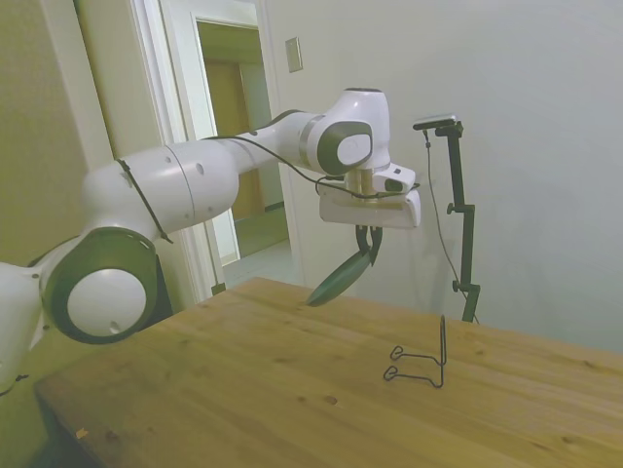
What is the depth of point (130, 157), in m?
0.444
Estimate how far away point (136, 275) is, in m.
0.389
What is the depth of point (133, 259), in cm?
39.3
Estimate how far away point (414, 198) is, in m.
0.677
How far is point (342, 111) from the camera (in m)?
0.605
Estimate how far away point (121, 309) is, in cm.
37.6
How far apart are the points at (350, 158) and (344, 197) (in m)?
0.146
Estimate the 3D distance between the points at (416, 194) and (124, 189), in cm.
47.8
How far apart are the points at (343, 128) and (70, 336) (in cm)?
44.0
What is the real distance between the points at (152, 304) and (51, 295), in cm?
9.1
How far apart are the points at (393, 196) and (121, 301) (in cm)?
47.6
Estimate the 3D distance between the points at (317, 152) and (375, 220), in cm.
21.0
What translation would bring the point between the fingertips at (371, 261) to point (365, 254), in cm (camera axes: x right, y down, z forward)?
-1.4, -1.5, -1.5
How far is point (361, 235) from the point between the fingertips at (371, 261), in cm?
7.0
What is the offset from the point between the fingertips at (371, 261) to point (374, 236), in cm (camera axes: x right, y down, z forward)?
-0.1, -5.4, -4.5
